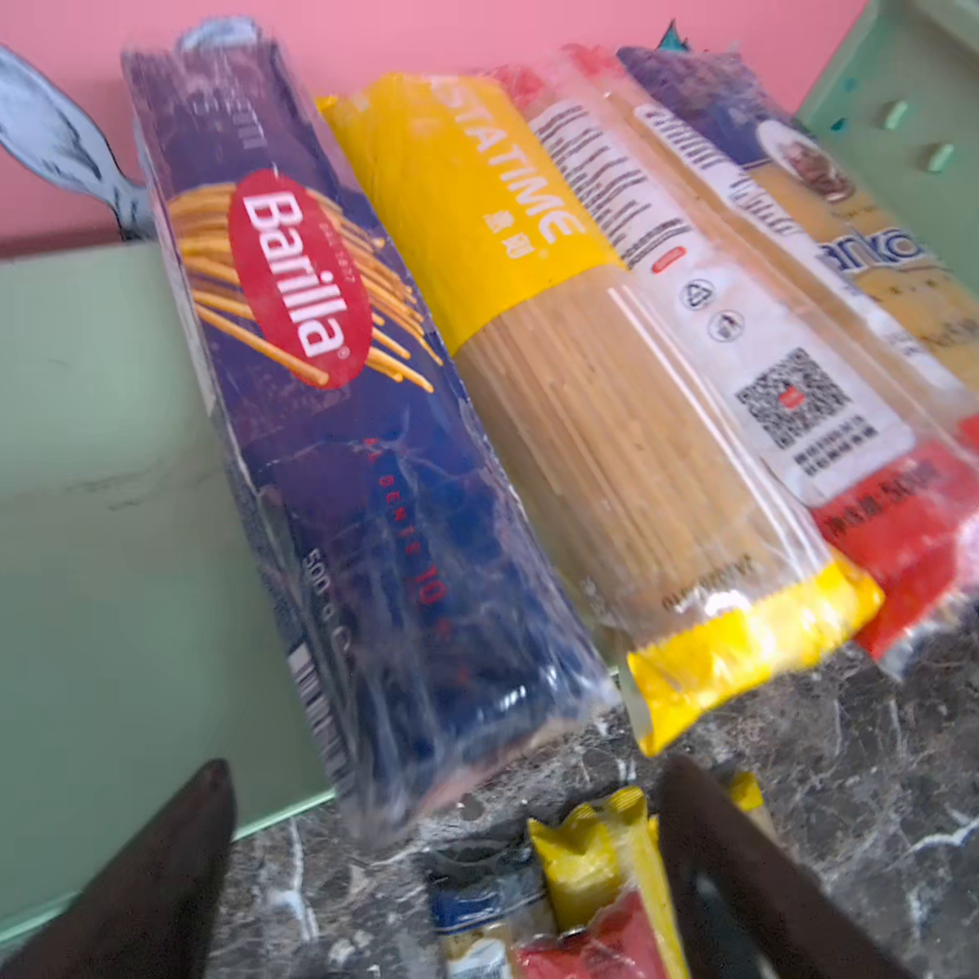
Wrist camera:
Ignoring the half of the frame that the blue-ended Ankara pack at (x=904, y=280) is missing from, which half remains to look at, left or right? Right.
Would a gripper starting at the right edge of the image have more or less risk of hitting the red-ended pack at (x=777, y=382) than one at the left edge? More.
Suppose the image were accidentally flipped left-to-right. On which side of centre would the red-ended pack at (x=777, y=382) then be, right or left? Left.
After rotating the image a quarter turn to the right, would the blue-ended Ankara pack at (x=904, y=280) sit below or above the yellow Pastatime pack at (x=522, y=254)? Below.
Turn this photo 90° to the right: does the yellow Pastatime pack at (x=522, y=254) end up below or above the dark blue Barilla pack at (x=353, y=474)? Below.
